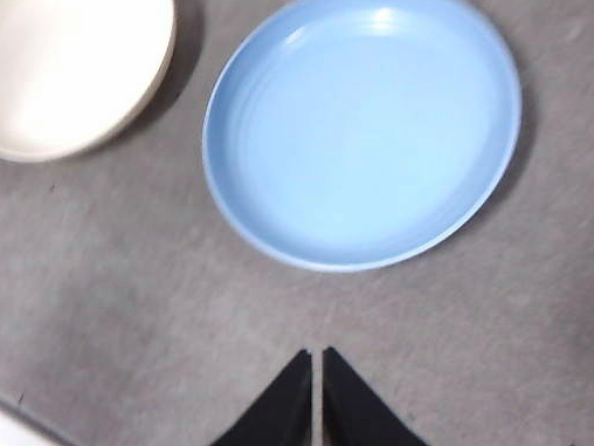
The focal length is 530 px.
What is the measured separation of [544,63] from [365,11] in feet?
0.40

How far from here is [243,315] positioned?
0.34 meters

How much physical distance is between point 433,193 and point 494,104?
0.06m

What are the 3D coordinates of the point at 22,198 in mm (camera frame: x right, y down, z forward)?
(-217, -19, 428)

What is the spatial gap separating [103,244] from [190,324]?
96mm

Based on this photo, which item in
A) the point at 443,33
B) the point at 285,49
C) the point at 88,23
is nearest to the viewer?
the point at 443,33

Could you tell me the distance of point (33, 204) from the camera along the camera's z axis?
1.386 ft

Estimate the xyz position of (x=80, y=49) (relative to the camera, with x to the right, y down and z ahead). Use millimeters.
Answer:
(-177, -142, 445)

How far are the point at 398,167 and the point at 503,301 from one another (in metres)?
0.10

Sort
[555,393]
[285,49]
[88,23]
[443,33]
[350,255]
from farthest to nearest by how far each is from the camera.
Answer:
1. [88,23]
2. [285,49]
3. [443,33]
4. [350,255]
5. [555,393]

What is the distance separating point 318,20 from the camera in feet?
1.23

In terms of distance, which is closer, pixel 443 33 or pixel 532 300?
pixel 532 300

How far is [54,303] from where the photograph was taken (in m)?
0.39

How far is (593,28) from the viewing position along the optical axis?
329mm

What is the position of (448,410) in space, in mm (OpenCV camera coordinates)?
(84, 103, 286)

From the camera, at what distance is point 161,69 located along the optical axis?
0.39 metres

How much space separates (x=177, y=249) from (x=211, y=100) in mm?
106

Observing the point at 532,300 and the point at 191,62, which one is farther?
the point at 191,62

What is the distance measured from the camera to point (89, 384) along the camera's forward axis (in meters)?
0.36

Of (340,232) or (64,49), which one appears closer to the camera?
(340,232)

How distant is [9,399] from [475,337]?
0.32 meters

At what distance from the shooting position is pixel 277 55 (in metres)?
0.38

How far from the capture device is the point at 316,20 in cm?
37.5
